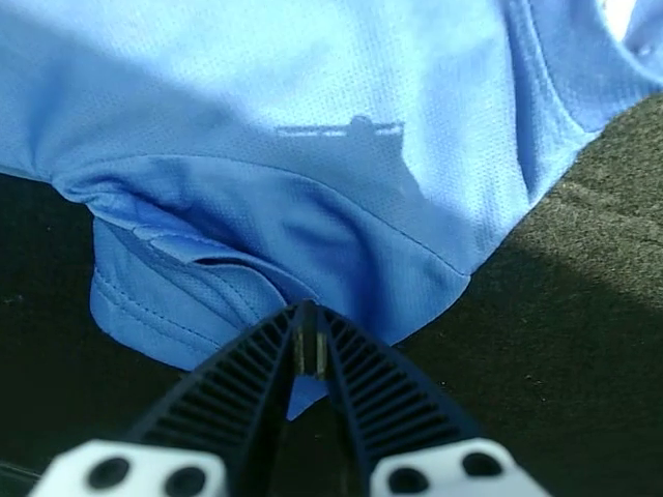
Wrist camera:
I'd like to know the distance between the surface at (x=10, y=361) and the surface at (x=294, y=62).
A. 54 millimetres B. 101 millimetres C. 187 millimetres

C

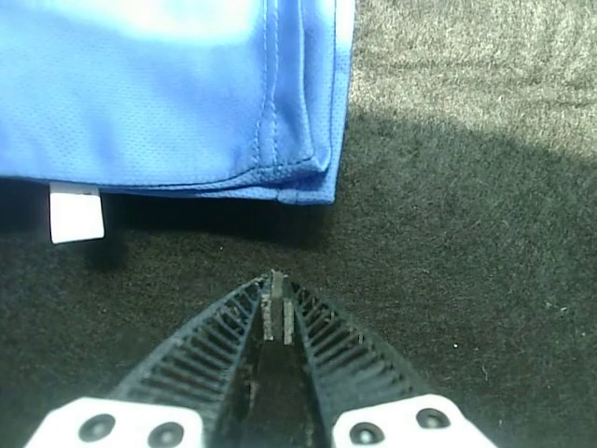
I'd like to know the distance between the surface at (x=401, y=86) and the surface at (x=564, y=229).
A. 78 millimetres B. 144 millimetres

A

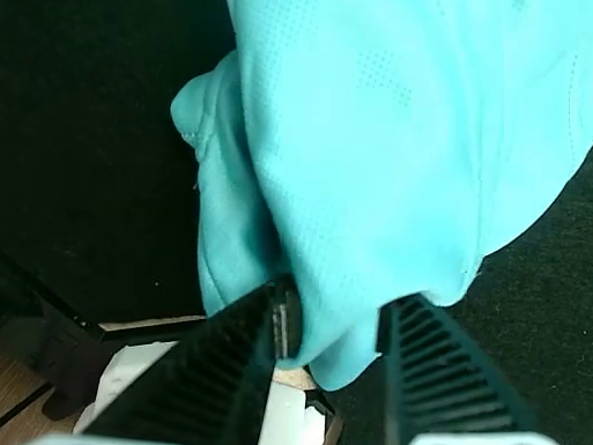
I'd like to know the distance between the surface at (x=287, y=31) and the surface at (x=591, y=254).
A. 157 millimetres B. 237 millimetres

A

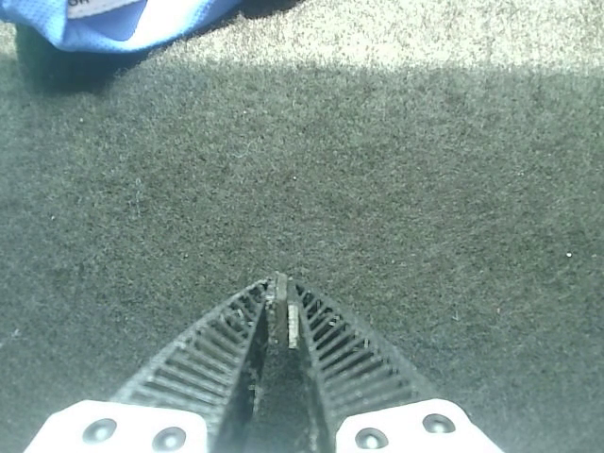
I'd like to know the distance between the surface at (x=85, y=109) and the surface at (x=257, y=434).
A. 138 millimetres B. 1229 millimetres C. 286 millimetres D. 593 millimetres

A

